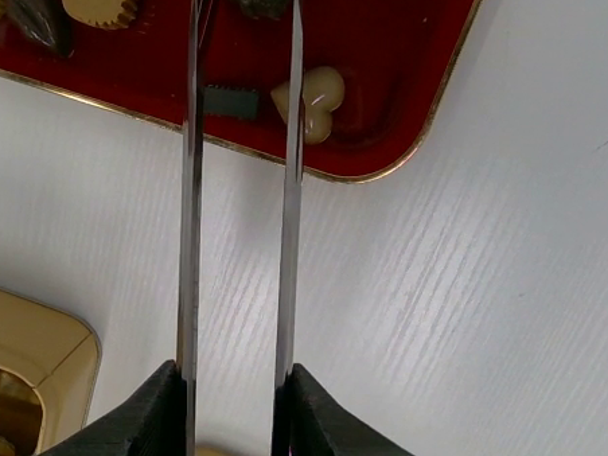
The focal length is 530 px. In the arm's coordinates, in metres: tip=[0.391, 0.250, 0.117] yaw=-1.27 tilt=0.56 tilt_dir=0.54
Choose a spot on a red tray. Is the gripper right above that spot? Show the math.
Red tray: at (392, 38)
Where the gripper would land: (267, 278)
Gap right in the image ≈ 0.045 m
Gap up in the image ≈ 0.098 m
Image right, in the arm's axes = (cos(yaw), sin(yaw)) = (cos(-1.27), sin(-1.27)) = (0.296, -0.955)
Image up, in the arm's axes = (-sin(yaw), cos(yaw)) = (0.955, 0.296)
Move = gap right * image right + gap up * image up = 0.045 * (0.296, -0.955) + 0.098 * (0.955, 0.296) = (0.107, -0.014) m
New position = tip + move = (0.391, 0.250) + (0.107, -0.014) = (0.498, 0.236) m
Distance to move = sqrt(0.107^2 + (-0.014)^2) = 0.108 m
Lined up (within 0.02 m)? 0.108 >= 0.02, so no
